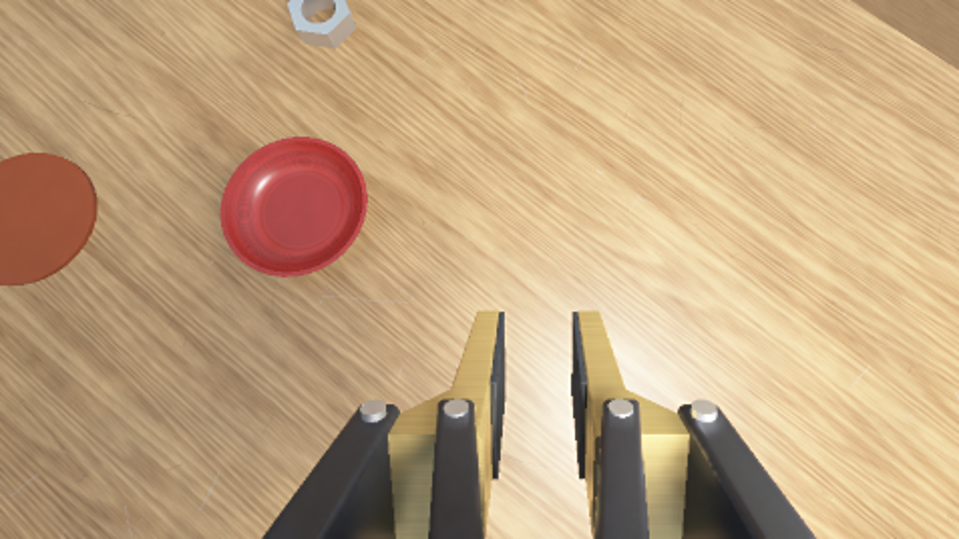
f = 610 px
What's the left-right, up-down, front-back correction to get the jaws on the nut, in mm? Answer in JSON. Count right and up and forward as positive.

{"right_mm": -162, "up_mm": 93, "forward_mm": 321}

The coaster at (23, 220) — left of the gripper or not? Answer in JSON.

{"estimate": true}

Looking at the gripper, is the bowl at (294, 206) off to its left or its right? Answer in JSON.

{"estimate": "left"}

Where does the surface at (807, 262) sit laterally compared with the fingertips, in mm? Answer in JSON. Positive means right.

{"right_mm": 181}

